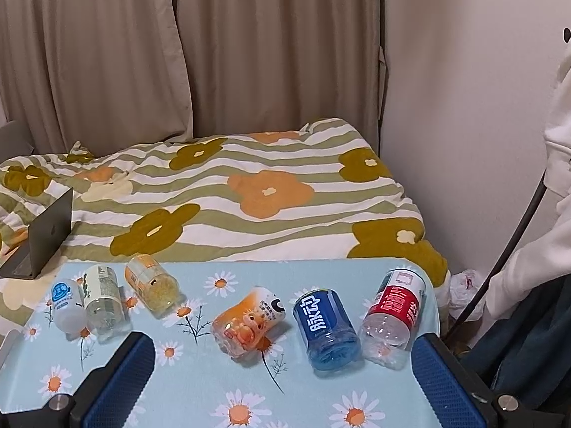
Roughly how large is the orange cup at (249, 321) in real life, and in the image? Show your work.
Physical size ≈ 9.6 cm
Opposite edges: (219, 345), (279, 299)
Apparent size = sqrt((279 - 219)^2 + (345 - 299)^2) = 76 px
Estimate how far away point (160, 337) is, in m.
0.404
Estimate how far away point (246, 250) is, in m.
0.760
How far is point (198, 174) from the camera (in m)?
1.114
